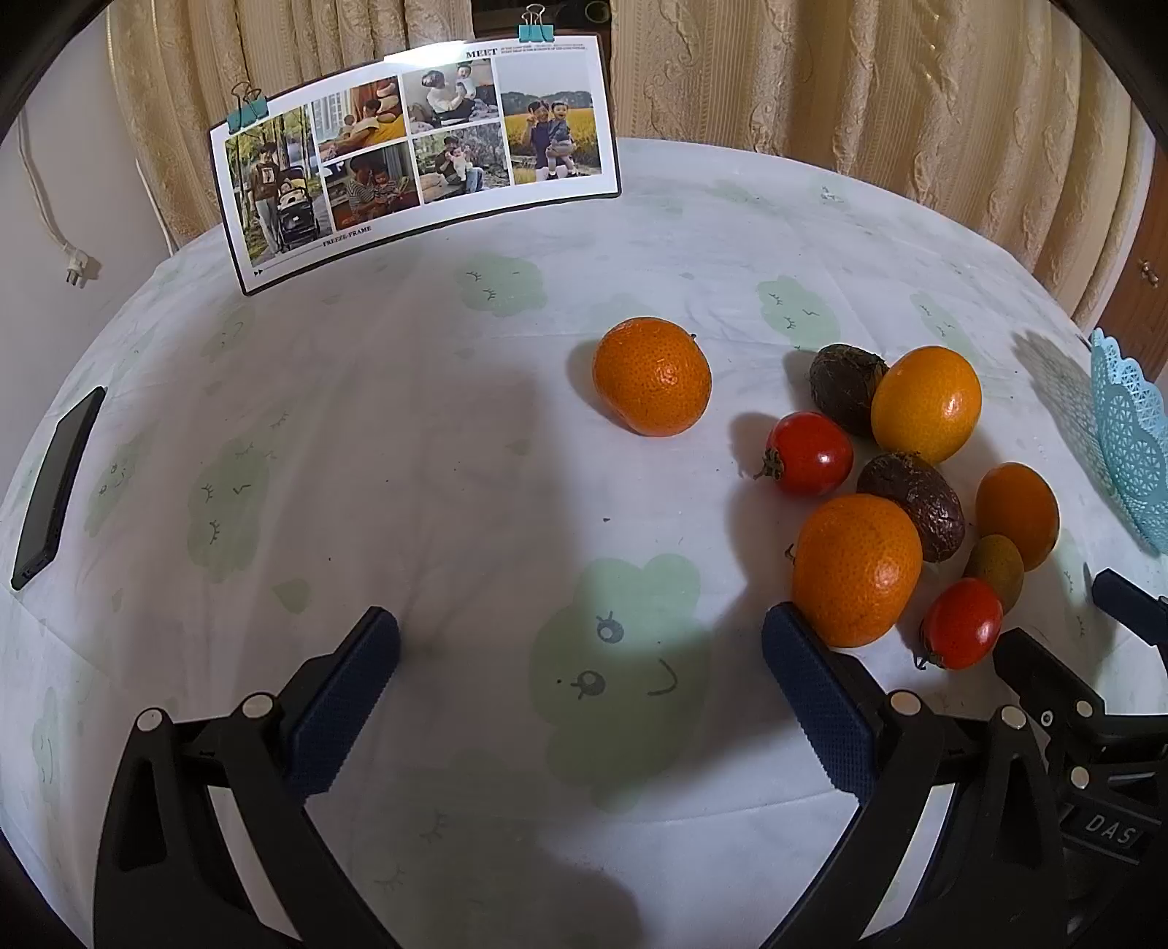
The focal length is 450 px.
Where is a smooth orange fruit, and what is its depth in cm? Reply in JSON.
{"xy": [650, 374], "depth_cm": 12.7}
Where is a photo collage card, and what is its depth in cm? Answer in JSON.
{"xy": [428, 136], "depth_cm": 22.6}
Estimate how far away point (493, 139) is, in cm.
24.2
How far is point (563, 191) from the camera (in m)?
0.280
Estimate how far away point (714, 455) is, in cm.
14.4
